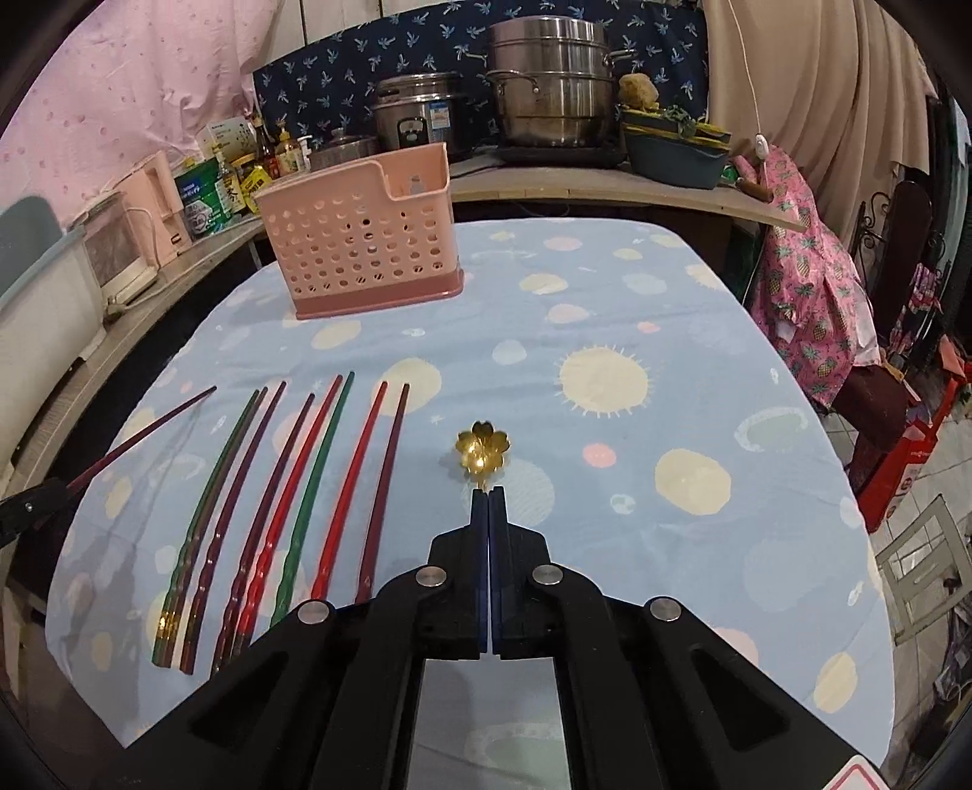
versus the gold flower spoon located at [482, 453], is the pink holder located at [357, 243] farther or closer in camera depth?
Farther

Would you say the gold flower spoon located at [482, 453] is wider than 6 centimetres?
No

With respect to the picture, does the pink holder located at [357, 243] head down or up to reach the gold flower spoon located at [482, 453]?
Down

